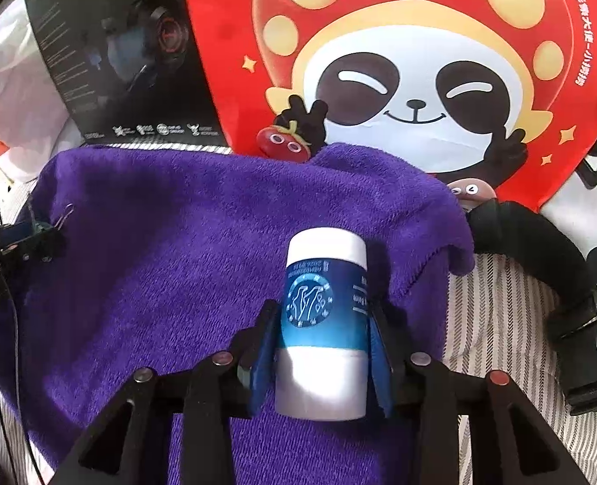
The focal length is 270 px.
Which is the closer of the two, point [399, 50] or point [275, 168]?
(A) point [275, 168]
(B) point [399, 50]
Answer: B
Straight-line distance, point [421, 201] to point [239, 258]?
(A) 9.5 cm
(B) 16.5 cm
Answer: A
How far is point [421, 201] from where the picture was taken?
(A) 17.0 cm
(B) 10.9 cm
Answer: B
